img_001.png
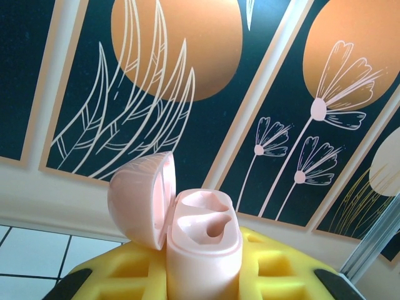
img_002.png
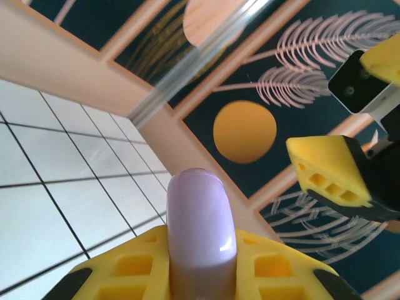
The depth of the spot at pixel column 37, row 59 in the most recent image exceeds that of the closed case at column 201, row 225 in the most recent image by 359 millimeters.
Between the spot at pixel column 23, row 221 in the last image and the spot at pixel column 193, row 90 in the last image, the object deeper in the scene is the spot at pixel column 193, row 90 in the last image.
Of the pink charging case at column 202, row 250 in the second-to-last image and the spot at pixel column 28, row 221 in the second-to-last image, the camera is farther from the spot at pixel column 28, row 221 in the second-to-last image.
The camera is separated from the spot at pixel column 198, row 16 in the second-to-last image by 415 millimeters.
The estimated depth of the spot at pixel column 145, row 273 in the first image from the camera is 69 millimeters.
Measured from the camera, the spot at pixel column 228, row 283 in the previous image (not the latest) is 60 millimeters away.
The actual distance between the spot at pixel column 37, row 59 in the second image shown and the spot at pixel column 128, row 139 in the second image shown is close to 252 millimeters.
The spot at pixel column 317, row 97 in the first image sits 534 millimeters from the camera.
